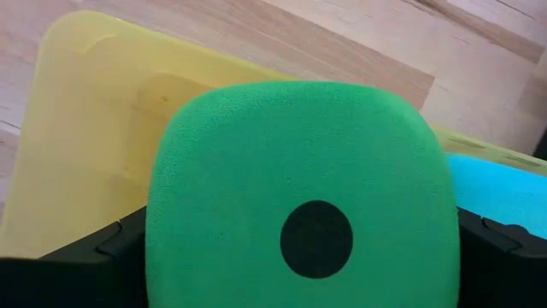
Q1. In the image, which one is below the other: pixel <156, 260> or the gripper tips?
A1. Pixel <156, 260>.

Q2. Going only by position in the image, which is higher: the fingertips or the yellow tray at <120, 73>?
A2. The yellow tray at <120, 73>.

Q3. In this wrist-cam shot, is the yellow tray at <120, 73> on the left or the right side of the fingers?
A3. Left.

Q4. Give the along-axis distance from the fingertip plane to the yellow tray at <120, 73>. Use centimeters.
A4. Approximately 8.0 centimeters.

